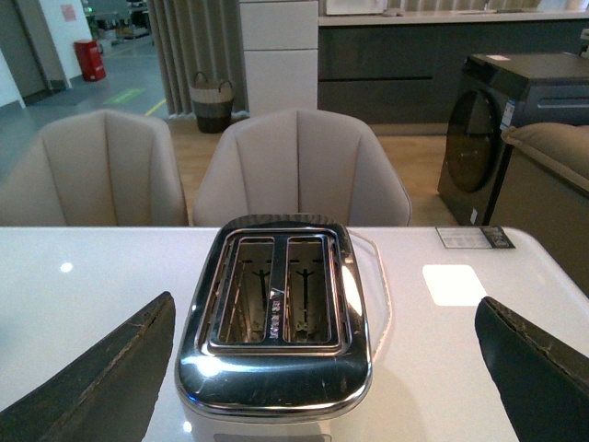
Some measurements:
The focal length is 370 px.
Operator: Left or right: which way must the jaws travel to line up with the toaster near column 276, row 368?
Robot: left
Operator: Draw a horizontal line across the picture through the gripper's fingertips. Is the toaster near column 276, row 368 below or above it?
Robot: below
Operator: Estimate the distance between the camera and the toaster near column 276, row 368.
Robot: 268 mm
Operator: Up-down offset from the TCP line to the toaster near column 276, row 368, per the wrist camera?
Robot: 156 mm down
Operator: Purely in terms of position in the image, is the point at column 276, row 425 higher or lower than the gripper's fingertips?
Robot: lower
